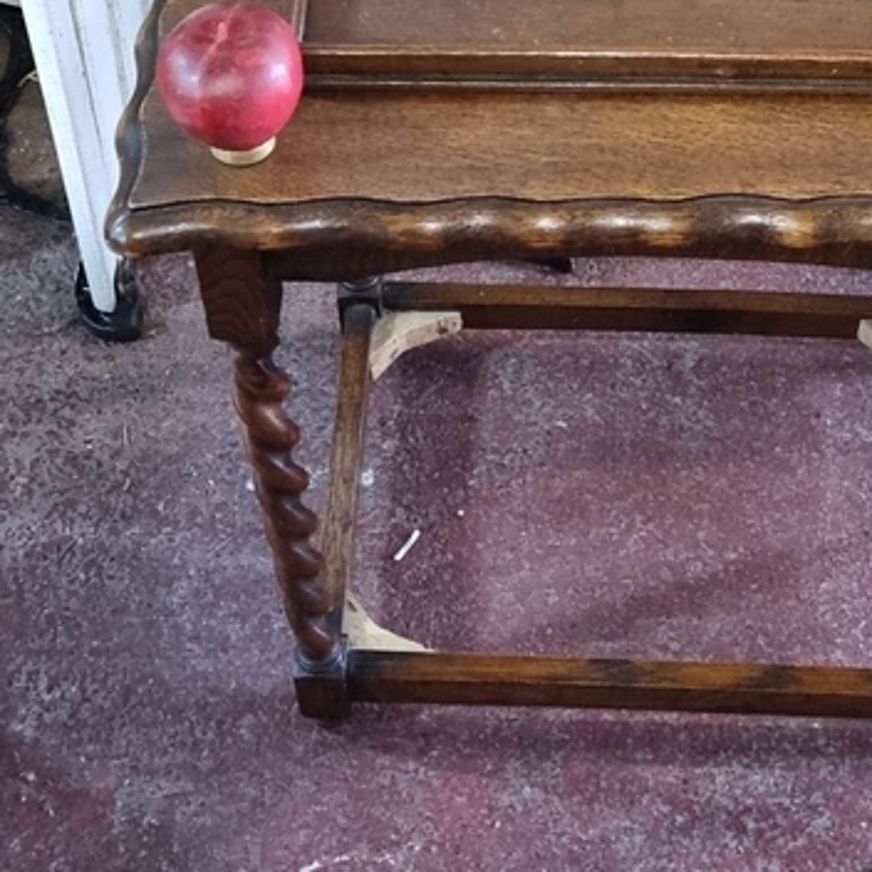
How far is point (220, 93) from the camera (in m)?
0.971
